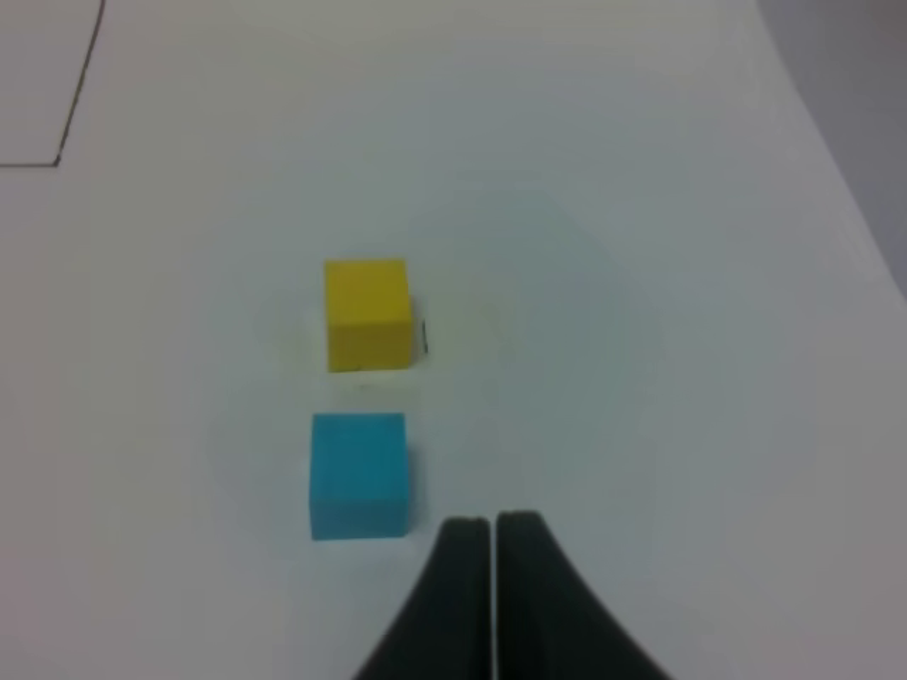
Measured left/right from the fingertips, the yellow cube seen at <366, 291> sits 4.3 centimetres left.
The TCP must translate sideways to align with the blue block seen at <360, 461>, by 4.0 centimetres left.
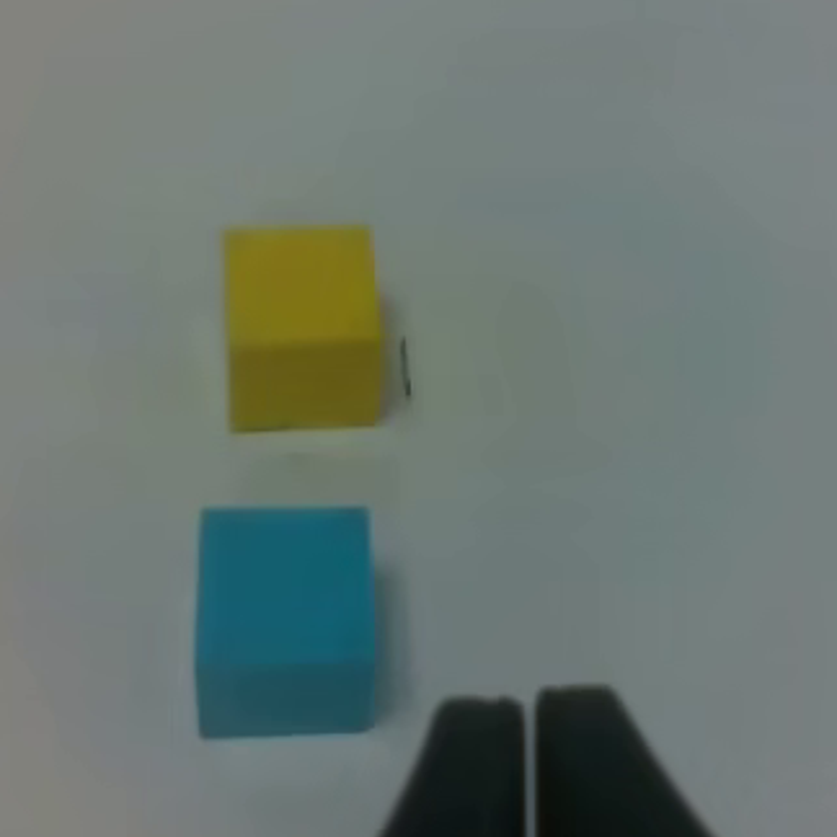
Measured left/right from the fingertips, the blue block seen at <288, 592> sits 4.0 centimetres left.
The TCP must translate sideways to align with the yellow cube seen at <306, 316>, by 4.0 centimetres left.
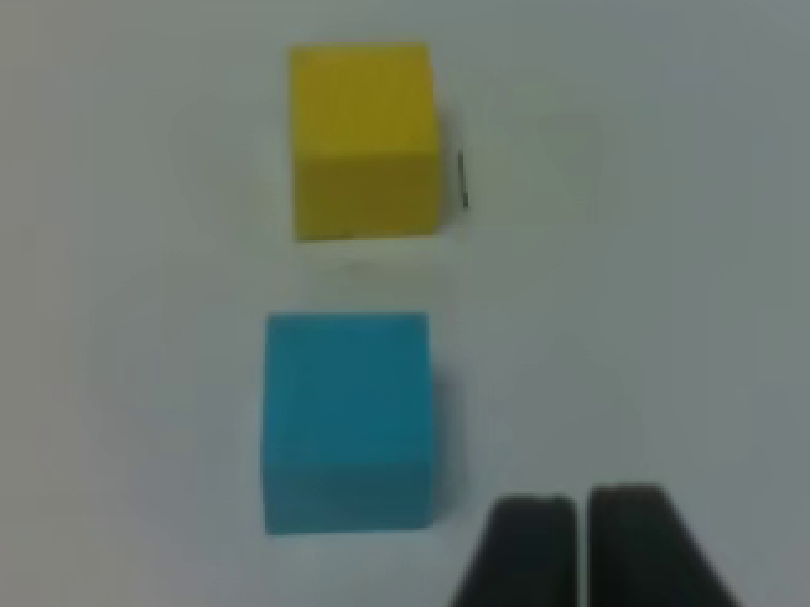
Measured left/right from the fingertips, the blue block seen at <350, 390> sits 4.0 centimetres left.
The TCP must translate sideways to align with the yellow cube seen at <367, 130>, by 4.0 centimetres left.
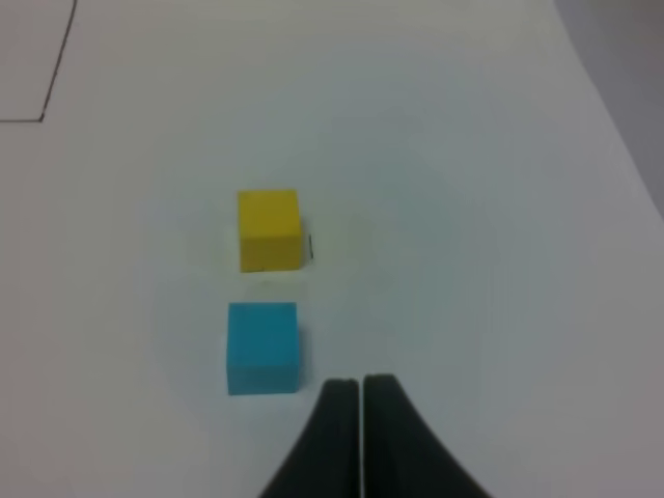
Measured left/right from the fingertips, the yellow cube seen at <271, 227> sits 4.0 centimetres left.
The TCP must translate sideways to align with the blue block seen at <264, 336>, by 4.0 centimetres left.
